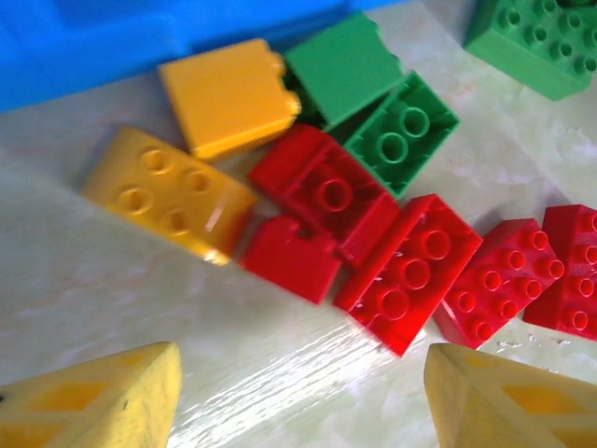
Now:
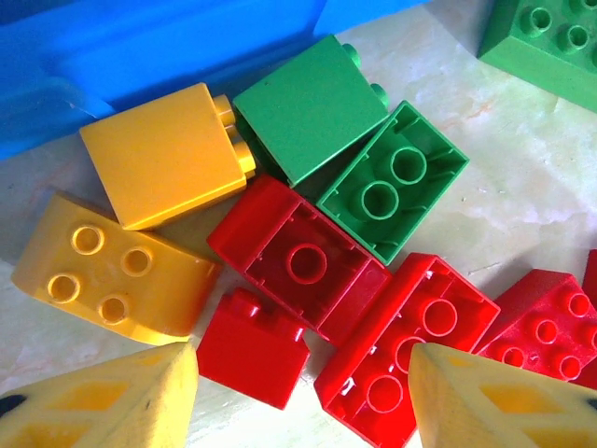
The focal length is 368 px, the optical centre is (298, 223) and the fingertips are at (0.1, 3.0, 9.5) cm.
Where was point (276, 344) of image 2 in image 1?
[313, 253]
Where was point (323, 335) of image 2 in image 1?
[347, 252]
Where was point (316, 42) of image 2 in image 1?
[347, 18]
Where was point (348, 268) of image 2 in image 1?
[368, 200]
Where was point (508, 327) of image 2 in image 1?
[488, 257]
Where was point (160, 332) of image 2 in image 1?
[212, 246]
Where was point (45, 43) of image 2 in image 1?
out of view
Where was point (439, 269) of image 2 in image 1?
[438, 205]
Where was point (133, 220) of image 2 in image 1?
[202, 143]
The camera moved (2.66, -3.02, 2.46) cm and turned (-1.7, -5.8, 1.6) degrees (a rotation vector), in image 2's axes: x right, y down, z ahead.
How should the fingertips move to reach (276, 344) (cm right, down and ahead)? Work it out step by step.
In image 1: (313, 253)
Lens distortion: small
Without the rotation = (313, 253) rotated by (1.7, 5.8, -1.6) degrees = (351, 241)
Disparity in y = 241 - 344 = -103 px
Pixels from centre = 241 - 223 = 18 px
Depth = (focal length * move down - pixels from centre * move ahead) / disparity = (368 * (-3.02) - 18 * 2.46) / (-103) = (-1111.36 - 44.28) / (-103) = -1155.64 / (-103) = 11.2 cm
Right of the camera = (x - centre x) * depth / focal length = (276 - 298) * 11.2 / 368 = -0.7 cm
Down from the camera = (y - centre y) * depth / focal length = (344 - 223) * 11.2 / 368 = 3.7 cm
From the fingertips = (right, down, depth) - fingertips = (-0.7, 3.7, 11.2) - (0.1, 3.0, 9.5) = (-0.8, 0.7, 1.7) cm
Is that point where the fingertips would close? maybe
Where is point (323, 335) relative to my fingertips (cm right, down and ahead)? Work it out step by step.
In image 1: (347, 252)
Lens distortion: small
Without the rotation = (347, 252) rotated by (1.7, 5.8, -1.6) degrees = (386, 240)
Disparity in y = 240 - 335 = -95 px
Pixels from centre = 240 - 223 = 17 px
Depth = (focal length * move down - pixels from centre * move ahead) / disparity = (368 * (-3.02) - 17 * 2.46) / (-95) = (-1111.36 - 41.82) / (-95) = -1153.18 / (-95) = 12.1 cm
Right of the camera = (x - centre x) * depth / focal length = (323 - 298) * 12.1 / 368 = 0.8 cm
Down from the camera = (y - centre y) * depth / focal length = (335 - 223) * 12.1 / 368 = 3.7 cm
From the fingertips = (right, down, depth) - fingertips = (0.8, 3.7, 12.1) - (0.1, 3.0, 9.5) = (0.7, 0.7, 2.6) cm
Is that point where the fingertips would close? no
